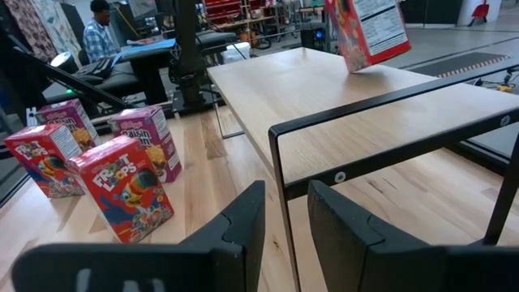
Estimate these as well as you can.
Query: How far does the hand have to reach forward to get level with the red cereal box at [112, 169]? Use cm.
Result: I'd say 17.0 cm.
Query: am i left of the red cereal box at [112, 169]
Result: Nope
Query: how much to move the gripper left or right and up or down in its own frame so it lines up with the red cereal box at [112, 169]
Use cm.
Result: Shift 17.8 cm left and 7.0 cm down.
